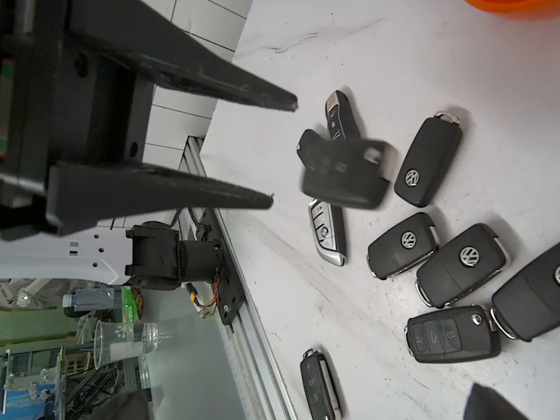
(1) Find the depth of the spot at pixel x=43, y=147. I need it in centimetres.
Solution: 11.9 cm.
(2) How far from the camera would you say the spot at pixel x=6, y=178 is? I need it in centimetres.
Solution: Around 12.2 cm.
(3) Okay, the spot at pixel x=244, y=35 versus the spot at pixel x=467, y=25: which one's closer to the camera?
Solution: I'd say the spot at pixel x=467, y=25.
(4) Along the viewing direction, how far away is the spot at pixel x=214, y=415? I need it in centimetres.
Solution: It's about 54.1 cm away.
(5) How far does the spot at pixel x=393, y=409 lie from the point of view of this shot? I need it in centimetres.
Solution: I'd say 27.3 cm.
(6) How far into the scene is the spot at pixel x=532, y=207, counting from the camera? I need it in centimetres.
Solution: 20.3 cm.
